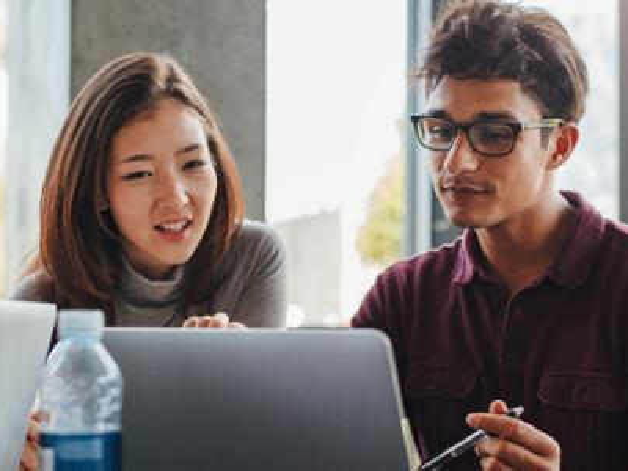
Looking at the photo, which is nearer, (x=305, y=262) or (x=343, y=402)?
(x=343, y=402)

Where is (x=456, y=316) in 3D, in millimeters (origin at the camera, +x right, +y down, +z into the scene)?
(249, 142, 2025)

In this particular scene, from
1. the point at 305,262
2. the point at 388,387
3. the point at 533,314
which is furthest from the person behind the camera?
the point at 305,262

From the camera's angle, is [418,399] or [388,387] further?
[418,399]

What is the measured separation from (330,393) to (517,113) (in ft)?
3.22

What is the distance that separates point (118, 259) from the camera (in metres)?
2.33

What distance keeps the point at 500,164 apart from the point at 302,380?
917mm

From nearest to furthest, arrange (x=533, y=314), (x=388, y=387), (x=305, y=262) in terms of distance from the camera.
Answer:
(x=388, y=387)
(x=533, y=314)
(x=305, y=262)

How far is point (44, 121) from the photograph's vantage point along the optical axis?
3.30 metres

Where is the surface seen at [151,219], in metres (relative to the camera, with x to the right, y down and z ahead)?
(-0.31, -0.03, 2.18)

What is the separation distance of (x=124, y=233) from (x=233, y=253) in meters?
0.22

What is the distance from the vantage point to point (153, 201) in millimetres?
2173

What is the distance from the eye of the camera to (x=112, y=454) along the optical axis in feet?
3.62

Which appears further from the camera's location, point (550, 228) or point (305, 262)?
point (305, 262)

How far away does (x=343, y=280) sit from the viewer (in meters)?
3.63

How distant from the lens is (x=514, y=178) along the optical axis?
2.00 meters

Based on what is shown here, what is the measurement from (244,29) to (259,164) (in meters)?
0.38

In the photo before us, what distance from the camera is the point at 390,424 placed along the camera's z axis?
3.88 ft

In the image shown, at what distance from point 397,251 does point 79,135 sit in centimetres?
171

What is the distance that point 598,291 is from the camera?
6.28 ft

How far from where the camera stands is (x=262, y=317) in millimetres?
2287

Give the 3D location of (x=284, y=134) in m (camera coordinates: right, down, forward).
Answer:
(-0.09, -0.31, 3.55)

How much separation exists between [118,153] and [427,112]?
593 mm
